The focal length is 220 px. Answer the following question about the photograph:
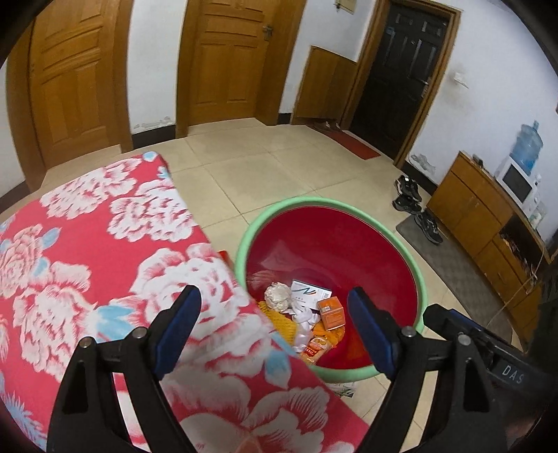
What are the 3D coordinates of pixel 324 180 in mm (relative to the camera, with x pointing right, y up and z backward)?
(320, 333, -1378)

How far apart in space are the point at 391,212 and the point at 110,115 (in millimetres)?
2160

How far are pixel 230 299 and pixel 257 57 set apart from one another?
2107 millimetres

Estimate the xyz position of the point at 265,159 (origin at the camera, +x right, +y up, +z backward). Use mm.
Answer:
(-74, 494, -1424)

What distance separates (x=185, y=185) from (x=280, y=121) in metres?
1.321

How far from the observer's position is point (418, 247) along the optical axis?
1.102 metres

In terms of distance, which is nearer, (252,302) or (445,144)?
(252,302)

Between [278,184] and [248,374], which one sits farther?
[278,184]

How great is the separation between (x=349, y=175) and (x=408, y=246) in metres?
0.703

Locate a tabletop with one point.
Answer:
[87,244]

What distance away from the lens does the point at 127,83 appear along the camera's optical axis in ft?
2.903

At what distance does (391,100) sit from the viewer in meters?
1.770

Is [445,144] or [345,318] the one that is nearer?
[345,318]

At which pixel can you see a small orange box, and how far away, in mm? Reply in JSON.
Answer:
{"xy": [331, 312], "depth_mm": 390}

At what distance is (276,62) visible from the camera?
1.482 metres

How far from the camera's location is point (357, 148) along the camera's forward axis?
78.36 inches

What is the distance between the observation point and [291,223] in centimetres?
30.7

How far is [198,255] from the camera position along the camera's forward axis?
183 millimetres

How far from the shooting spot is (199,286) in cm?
16.3
